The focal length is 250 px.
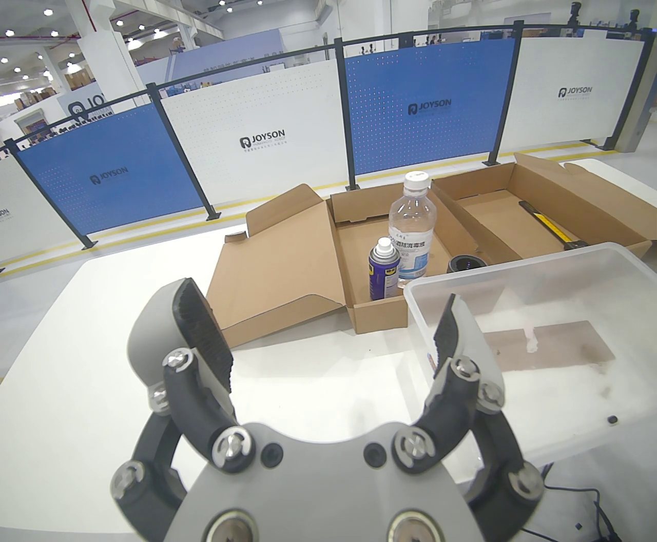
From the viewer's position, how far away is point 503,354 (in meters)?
0.32

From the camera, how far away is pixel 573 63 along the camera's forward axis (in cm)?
185.6

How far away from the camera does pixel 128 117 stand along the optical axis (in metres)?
1.90

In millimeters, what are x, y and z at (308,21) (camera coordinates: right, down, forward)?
(-162, -2569, 2258)

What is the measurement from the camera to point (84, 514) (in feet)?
0.83

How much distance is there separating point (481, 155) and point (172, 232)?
3.24 m

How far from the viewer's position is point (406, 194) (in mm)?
310

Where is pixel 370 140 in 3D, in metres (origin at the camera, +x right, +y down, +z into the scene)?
(0.431, -1.319, 2.244)

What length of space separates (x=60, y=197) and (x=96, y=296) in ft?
9.31

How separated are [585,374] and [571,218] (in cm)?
32.9

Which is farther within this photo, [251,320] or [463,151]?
[463,151]

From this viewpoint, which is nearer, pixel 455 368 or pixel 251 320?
pixel 455 368

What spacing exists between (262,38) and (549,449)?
10.243ft

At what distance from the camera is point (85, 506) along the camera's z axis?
25.9 centimetres

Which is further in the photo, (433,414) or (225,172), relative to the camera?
(225,172)

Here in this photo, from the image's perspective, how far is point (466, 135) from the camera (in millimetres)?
2282

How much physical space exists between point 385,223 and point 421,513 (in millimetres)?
550

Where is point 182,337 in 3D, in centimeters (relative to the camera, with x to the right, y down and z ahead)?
(-5.3, 2.1, 9.0)

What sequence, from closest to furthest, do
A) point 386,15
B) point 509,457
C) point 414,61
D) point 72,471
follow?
point 509,457, point 72,471, point 414,61, point 386,15

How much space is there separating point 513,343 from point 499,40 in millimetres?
2731

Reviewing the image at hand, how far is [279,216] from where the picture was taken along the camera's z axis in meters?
0.55

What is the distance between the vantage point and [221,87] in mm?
1858

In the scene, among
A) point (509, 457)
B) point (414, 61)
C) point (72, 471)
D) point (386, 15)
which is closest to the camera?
point (509, 457)
